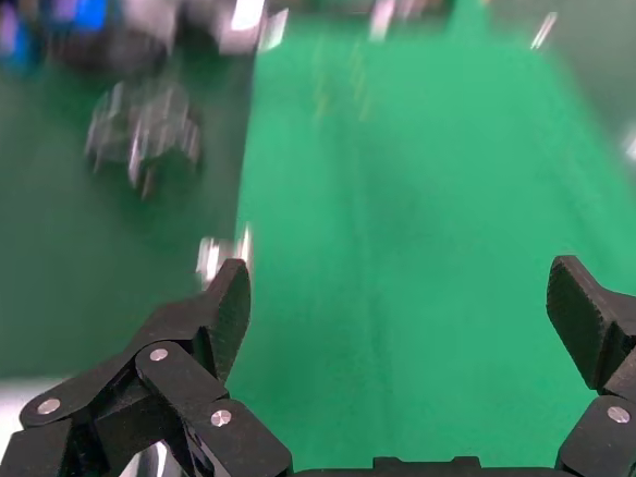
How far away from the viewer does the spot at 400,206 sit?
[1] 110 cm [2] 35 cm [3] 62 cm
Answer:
[3] 62 cm
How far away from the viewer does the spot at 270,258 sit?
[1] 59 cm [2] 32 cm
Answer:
[1] 59 cm
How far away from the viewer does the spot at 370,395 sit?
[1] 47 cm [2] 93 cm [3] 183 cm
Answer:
[1] 47 cm
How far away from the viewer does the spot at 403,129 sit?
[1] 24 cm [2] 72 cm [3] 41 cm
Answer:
[2] 72 cm
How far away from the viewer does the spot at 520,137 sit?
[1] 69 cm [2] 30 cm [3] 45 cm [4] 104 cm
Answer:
[1] 69 cm
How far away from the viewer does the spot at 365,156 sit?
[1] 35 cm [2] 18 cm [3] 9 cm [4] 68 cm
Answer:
[4] 68 cm
